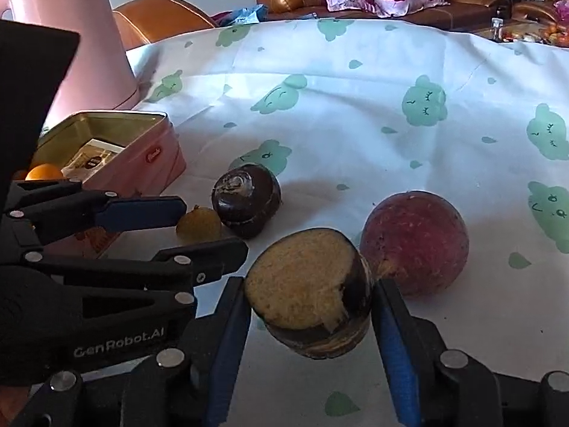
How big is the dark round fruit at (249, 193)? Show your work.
Actual span ≈ 4.2 cm
Edges: (223, 223), (269, 171)
Apparent span = √((269 - 223)² + (223 - 171)²) = 69 px
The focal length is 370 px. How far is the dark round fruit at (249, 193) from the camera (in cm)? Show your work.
Depth = focal length × actual span / apparent span = 370 × 4.2 / 69 = 22.5 cm
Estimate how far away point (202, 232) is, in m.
0.20
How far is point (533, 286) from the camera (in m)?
0.16
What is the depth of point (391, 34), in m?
0.36
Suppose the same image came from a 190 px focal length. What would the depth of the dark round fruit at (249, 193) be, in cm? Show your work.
Depth = focal length × actual span / apparent span = 190 × 4.2 / 69 = 11.6 cm
